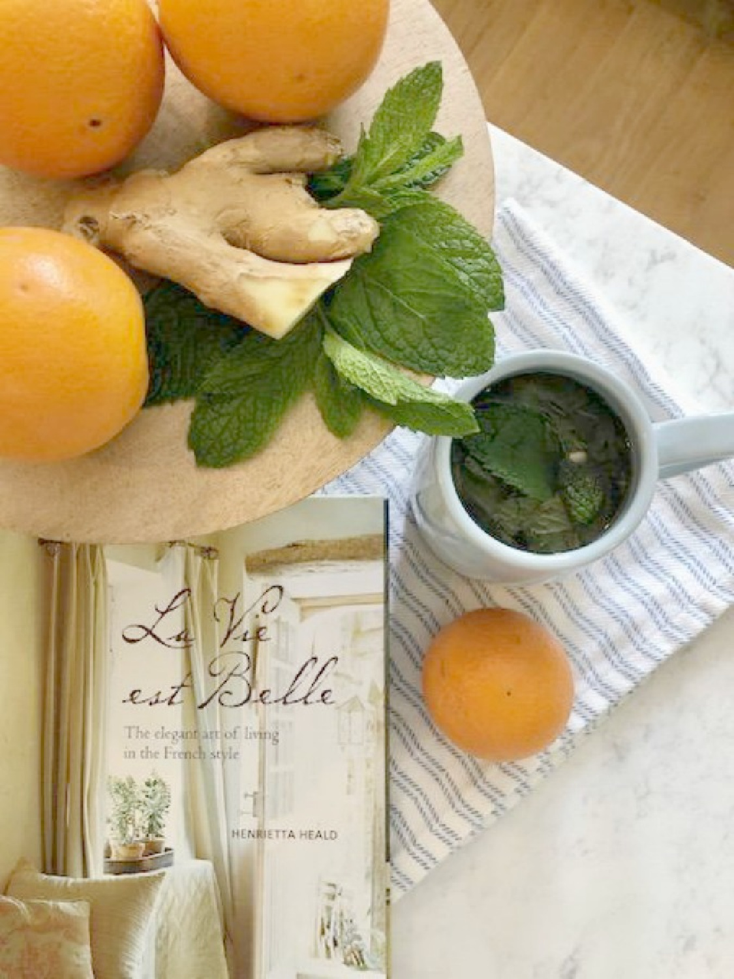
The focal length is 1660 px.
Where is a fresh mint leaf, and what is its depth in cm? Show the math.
Position in the image: (423, 294)
Endpoints: (423, 202), (427, 372)
Span in pixels = √((427 − 423)² + (372 − 202)²) = 170 px
True span ≈ 6.3 cm
Depth = focal length × true span ÷ span in pixels = 1660 × 6.3 ÷ 170 = 61.5 cm
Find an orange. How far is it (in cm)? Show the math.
Position in the image: (497, 684)
Endpoints: (444, 628), (550, 741)
Span in pixels = √((550 − 444)² + (741 − 628)²) = 155 px
True span ≈ 6.6 cm
Depth = focal length × true span ÷ span in pixels = 1660 × 6.6 ÷ 155 = 70.7 cm
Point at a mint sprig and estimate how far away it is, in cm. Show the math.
Position in the image: (358, 312)
Endpoints: (197, 459), (461, 154)
Span in pixels = √((461 − 197)² + (459 − 154)²) = 403 px
True span ≈ 14.8 cm
Depth = focal length × true span ÷ span in pixels = 1660 × 14.8 ÷ 403 = 61.0 cm
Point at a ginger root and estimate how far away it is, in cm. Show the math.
Position in the image: (233, 226)
Endpoints: (66, 215), (377, 232)
Span in pixels = √((377 − 66)² + (232 − 215)²) = 311 px
True span ≈ 11.3 cm
Depth = focal length × true span ÷ span in pixels = 1660 × 11.3 ÷ 311 = 60.3 cm
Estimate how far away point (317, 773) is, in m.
0.74
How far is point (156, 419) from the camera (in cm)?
61.7
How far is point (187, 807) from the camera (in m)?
0.73
